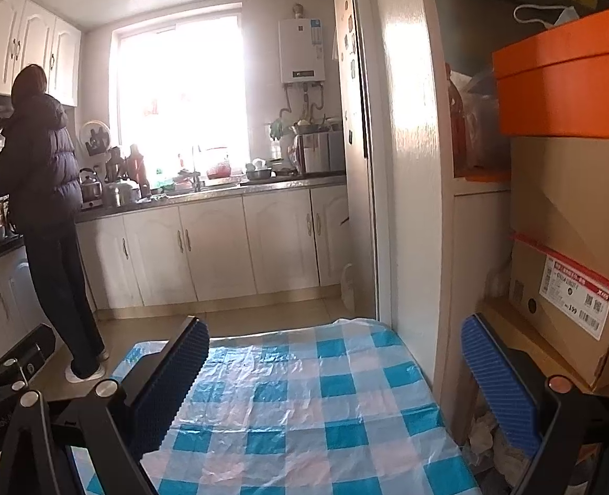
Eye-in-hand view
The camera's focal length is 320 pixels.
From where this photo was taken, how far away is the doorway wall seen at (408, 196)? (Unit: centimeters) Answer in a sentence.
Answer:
From the lens, the doorway wall seen at (408, 196) is about 48 centimeters away.
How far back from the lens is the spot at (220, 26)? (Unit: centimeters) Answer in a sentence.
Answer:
Measured from the camera, the spot at (220, 26) is 203 centimeters away.
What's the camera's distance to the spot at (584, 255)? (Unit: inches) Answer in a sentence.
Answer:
The camera is separated from the spot at (584, 255) by 9 inches.
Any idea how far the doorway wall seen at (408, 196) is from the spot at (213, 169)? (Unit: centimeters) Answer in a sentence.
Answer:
The segment joining the doorway wall seen at (408, 196) and the spot at (213, 169) has a length of 203 centimeters.
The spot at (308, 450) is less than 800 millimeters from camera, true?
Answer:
Yep
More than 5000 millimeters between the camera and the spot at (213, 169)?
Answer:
Nope
